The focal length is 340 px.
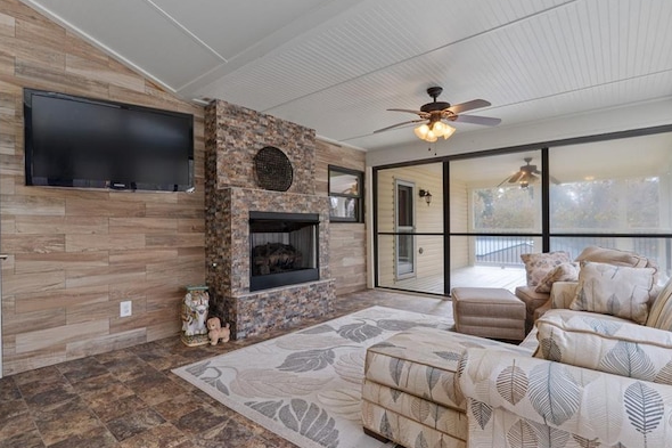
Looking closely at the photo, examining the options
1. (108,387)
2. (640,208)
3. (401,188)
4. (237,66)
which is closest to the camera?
(108,387)

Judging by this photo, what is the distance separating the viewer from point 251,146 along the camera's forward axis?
4.03 metres

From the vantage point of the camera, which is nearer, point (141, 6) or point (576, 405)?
point (576, 405)

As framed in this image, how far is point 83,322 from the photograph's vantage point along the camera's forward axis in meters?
2.97

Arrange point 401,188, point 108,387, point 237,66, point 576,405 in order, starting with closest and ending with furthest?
point 576,405 → point 108,387 → point 237,66 → point 401,188

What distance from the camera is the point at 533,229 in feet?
15.3

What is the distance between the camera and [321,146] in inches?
210

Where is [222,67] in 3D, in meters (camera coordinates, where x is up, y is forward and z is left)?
(1.42, 3.06, 1.03)

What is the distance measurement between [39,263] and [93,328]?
2.36 ft

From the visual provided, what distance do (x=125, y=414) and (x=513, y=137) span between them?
204 inches

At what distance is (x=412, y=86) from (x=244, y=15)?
1764 mm

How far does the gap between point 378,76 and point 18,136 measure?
3.07 meters

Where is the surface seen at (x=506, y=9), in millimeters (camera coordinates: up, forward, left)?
(1458, 2290, -1160)

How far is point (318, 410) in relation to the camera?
2076 millimetres

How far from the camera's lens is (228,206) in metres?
3.58

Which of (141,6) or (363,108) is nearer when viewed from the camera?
(141,6)

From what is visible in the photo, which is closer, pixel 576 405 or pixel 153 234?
pixel 576 405

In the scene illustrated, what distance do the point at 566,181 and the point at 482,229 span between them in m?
1.25

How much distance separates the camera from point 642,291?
235 centimetres

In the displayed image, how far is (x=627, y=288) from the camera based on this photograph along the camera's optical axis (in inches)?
94.5

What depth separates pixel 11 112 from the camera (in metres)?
2.64

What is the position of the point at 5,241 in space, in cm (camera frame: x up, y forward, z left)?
(-13, 261, 256)

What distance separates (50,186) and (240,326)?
202cm
